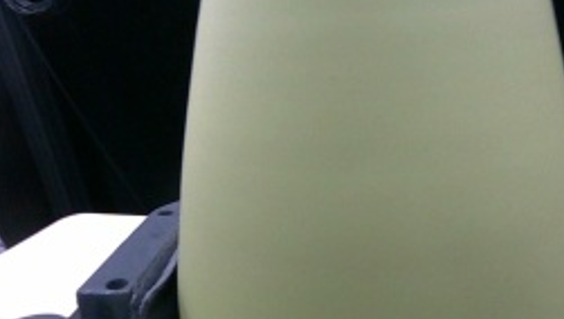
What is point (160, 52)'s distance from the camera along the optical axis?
1.325m

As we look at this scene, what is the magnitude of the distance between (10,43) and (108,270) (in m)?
1.533

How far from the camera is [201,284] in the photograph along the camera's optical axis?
6.8cm

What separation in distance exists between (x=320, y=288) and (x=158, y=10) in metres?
1.318

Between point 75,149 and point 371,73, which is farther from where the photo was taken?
point 75,149

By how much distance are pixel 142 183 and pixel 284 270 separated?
5.063ft

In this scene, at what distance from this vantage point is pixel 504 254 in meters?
0.056

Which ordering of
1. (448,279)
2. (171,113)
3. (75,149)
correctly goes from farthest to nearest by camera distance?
(75,149) > (171,113) > (448,279)

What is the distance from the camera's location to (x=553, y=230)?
5.9 cm

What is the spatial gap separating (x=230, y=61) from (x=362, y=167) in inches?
0.86

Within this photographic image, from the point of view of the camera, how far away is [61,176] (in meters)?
1.515

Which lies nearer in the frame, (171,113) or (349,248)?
(349,248)

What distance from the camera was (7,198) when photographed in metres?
1.527

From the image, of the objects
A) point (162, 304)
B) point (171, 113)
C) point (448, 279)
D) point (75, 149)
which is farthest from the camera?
point (75, 149)

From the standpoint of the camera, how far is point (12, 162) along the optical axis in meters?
1.523

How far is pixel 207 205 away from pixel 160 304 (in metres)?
0.021

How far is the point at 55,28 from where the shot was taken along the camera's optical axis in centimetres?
139.6

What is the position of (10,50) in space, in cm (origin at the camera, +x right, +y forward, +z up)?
(-72.7, 141.4, 29.1)

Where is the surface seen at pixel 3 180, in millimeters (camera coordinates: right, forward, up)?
(-810, 1513, -66)

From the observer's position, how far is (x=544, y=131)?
59 mm

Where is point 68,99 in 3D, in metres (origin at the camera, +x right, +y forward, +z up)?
(-0.606, 1.480, 0.168)

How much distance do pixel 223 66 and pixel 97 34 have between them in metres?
1.421
